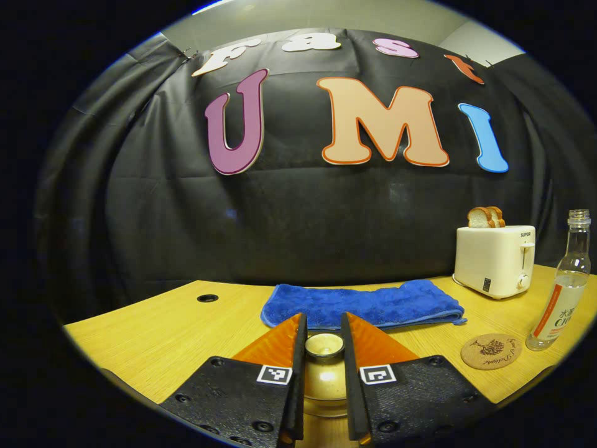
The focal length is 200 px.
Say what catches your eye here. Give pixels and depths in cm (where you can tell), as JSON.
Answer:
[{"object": "cream teacup lid", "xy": [325, 379]}, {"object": "folded blue towel", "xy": [362, 305], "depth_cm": 28.3}, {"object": "cork coaster", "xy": [492, 351]}, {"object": "wooden table", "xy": [163, 336]}, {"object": "bottle", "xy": [561, 293]}, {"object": "cream toaster", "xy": [494, 261]}]

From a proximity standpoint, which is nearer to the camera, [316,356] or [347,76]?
[316,356]

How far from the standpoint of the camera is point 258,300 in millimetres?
430

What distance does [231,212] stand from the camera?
530mm

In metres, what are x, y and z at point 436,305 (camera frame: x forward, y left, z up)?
(0.221, -0.202, -0.141)

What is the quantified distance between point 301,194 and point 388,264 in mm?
299

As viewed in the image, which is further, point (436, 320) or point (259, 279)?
point (259, 279)

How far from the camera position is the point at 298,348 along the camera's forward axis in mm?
92

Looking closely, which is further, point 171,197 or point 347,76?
point 171,197

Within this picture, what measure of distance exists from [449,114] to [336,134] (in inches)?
14.66

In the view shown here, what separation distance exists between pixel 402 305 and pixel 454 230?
31.0 centimetres

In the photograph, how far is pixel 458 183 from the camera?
0.386m

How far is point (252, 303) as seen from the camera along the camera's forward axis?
40.5 cm

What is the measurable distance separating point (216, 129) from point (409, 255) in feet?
2.208

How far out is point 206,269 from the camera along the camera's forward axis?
557mm

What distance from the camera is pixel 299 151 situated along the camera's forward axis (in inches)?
18.14

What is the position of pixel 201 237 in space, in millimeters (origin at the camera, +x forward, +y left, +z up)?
(547, 292, -44)

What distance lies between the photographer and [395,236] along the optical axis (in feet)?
1.450
